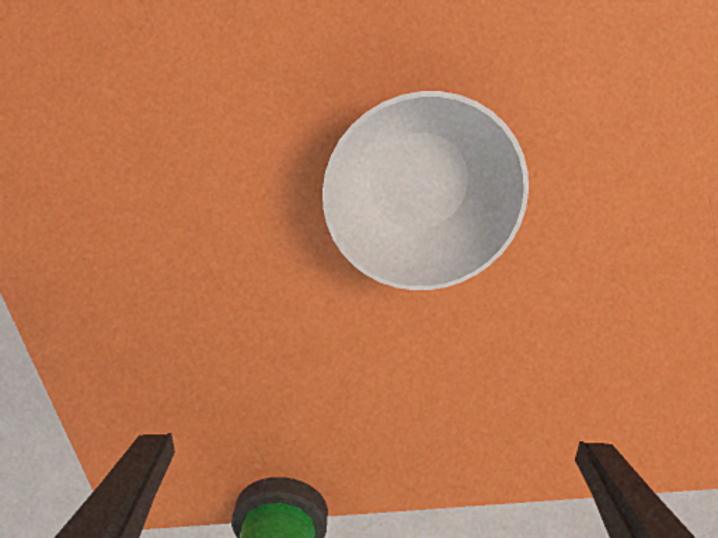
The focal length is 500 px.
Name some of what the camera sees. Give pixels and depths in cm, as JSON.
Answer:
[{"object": "bowl", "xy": [425, 191], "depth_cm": 34.8}]

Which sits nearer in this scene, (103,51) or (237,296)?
(103,51)

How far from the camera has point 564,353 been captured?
0.408 metres

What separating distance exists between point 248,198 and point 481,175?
0.162 metres

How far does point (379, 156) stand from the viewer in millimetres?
338

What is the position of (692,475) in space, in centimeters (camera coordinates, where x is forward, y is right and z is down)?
(46.3, 30.7, 19.1)

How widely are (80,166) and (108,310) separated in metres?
0.115

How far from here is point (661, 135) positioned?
1.098 feet

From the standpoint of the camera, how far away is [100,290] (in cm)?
38.9

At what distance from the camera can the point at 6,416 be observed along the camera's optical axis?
4.667 ft

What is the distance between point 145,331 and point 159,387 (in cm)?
5.6

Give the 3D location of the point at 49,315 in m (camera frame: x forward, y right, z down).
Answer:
(0.399, -0.246, 0.037)

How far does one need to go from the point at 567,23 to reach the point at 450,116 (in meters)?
0.090

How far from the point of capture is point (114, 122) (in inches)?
13.20

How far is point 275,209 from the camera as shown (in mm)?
359

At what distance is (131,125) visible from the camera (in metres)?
0.336

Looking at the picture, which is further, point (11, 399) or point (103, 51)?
point (11, 399)

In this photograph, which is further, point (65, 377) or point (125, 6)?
point (65, 377)
